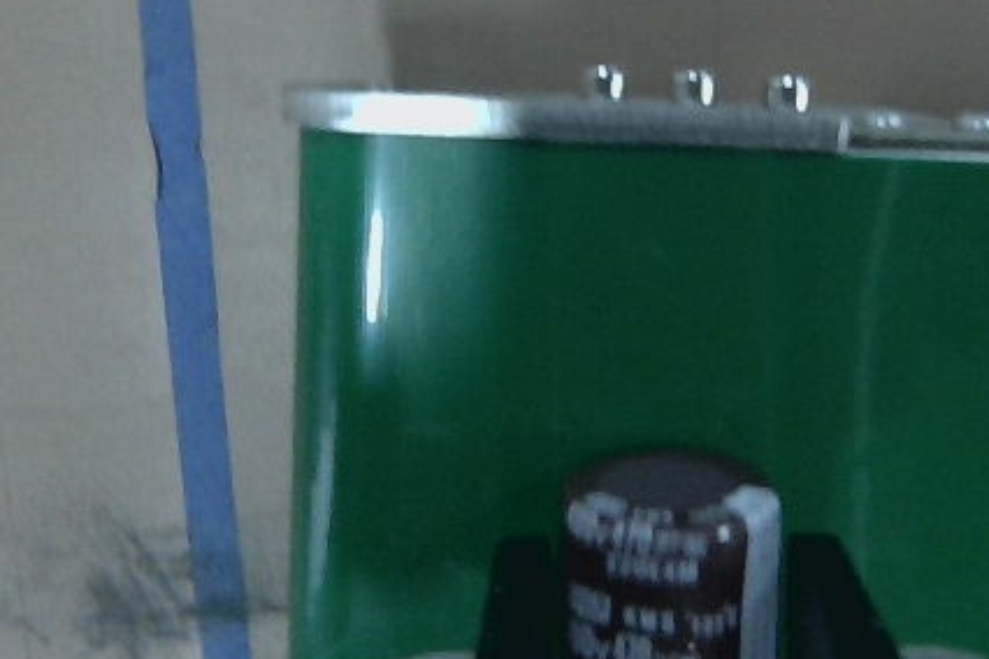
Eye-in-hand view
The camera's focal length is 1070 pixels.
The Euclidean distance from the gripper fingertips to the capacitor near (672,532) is 33mm.
